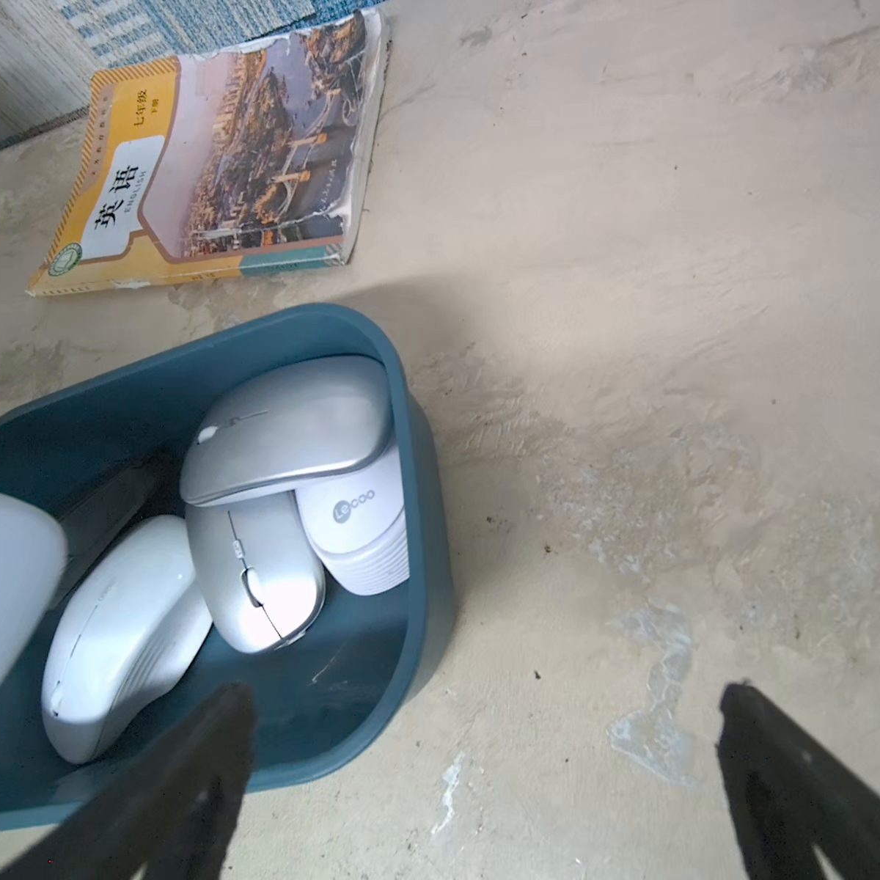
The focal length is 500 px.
Aiming the tool tip at the yellow textbook without moving forward requires 7 inches to the left and 4 inches up.
The lateral offset of the white mouse at pixel x=134, y=625 from the gripper fingertips is 7 inches to the left.
With the gripper as reference, the teal storage box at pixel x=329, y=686 sits to the left.
The gripper's remaining advance to be level with the white mouse at pixel x=134, y=625 is 4 inches.
To be level with the yellow textbook, the gripper must still advance 13 inches.
